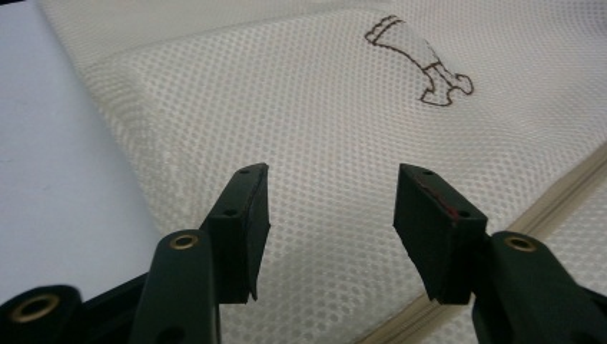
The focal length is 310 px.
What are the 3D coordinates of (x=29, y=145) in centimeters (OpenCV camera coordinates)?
(-15.1, -1.5, 17.0)

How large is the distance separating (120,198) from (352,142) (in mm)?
124

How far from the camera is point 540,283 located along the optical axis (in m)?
0.056

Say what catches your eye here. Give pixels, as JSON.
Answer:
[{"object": "mesh", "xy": [287, 108]}]

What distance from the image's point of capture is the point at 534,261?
0.201 feet

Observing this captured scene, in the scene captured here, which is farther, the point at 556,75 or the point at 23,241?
the point at 556,75

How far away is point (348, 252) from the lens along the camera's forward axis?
0.127 m

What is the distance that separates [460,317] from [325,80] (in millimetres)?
149

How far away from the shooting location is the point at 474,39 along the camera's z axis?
252 mm

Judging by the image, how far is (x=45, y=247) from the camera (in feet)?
0.441

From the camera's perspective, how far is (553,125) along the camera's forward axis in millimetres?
195

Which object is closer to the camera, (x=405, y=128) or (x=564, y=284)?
(x=564, y=284)

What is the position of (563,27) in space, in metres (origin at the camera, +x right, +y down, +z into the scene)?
(0.228, -0.127, 0.271)

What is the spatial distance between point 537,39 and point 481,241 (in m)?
0.276

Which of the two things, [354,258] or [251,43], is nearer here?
[354,258]

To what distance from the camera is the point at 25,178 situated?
0.157 meters

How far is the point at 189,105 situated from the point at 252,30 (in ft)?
0.219

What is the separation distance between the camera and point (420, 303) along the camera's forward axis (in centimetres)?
10.7
